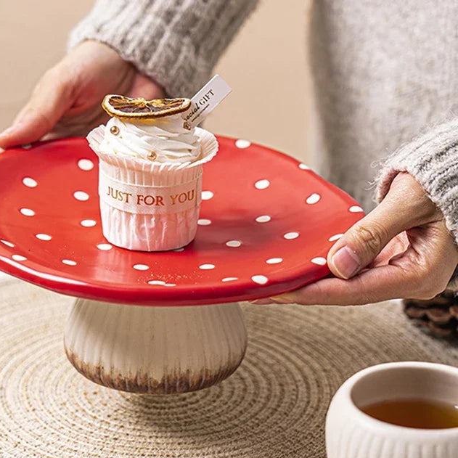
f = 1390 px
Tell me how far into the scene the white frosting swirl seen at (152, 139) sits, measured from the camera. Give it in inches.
32.7 in
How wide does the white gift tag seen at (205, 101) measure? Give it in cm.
1.4 cm
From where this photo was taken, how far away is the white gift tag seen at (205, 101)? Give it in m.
0.854 m
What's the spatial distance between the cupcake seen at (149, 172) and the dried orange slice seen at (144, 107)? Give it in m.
0.041 m
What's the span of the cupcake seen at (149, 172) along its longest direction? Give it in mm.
91 mm
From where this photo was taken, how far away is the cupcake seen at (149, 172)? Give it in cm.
83.2 cm
